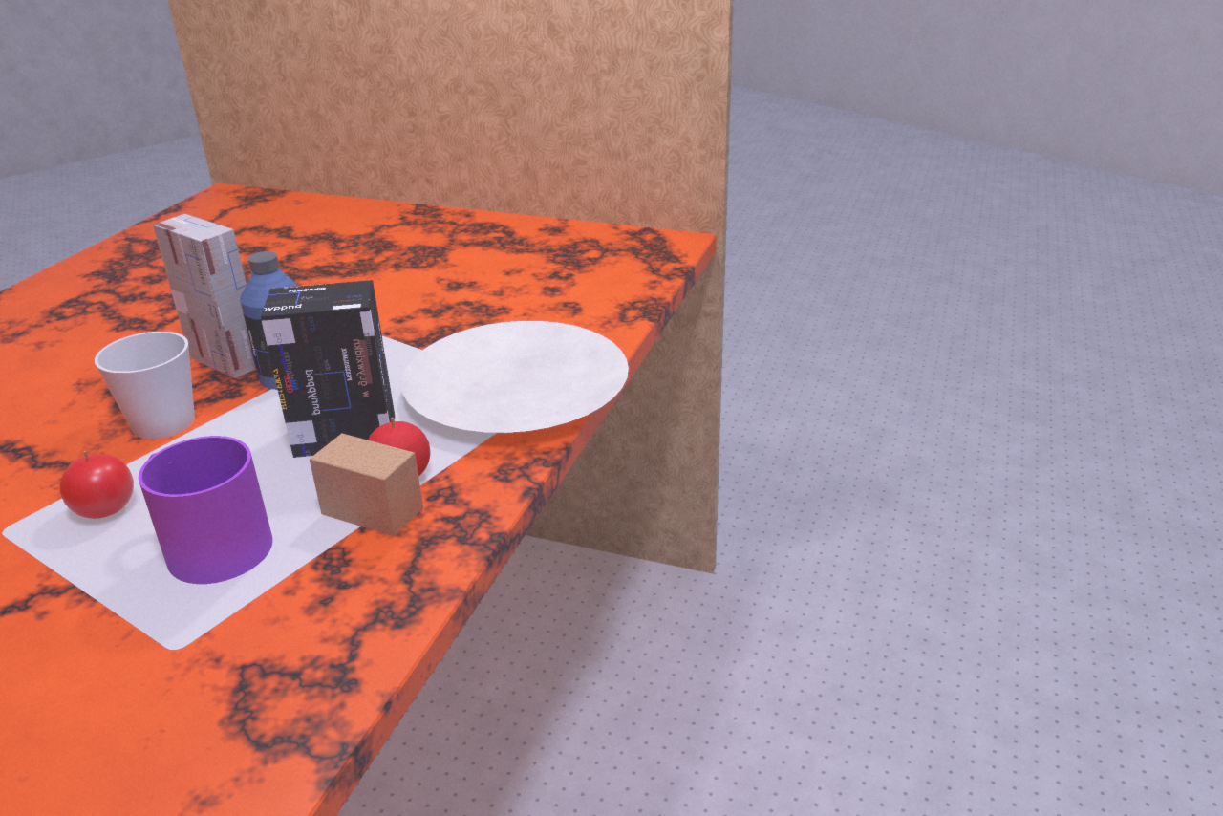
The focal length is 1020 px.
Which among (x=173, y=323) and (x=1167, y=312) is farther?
(x=1167, y=312)

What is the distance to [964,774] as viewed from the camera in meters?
1.447

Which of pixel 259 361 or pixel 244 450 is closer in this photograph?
pixel 244 450

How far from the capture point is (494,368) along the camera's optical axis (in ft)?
3.803

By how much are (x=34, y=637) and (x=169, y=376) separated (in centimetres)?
30.5

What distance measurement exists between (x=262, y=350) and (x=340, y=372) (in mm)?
186

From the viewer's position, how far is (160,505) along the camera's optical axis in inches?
32.32

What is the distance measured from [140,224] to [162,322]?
0.394 metres

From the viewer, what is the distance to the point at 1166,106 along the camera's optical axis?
3395mm

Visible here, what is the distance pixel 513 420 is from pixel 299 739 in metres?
0.424

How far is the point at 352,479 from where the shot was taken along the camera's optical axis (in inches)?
35.16

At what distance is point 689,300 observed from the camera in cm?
156.7

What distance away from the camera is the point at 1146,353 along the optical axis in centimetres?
247.7

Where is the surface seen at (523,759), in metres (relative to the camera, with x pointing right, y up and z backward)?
(-0.130, -0.515, -1.492)

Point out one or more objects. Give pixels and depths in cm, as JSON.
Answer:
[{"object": "plate", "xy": [514, 376], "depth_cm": 114.1}, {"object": "mug", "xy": [210, 518], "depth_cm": 83.0}]

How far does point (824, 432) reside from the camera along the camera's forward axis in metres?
2.217

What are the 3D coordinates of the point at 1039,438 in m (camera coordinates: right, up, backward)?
(0.914, -0.064, -2.174)

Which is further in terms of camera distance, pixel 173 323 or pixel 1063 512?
pixel 1063 512
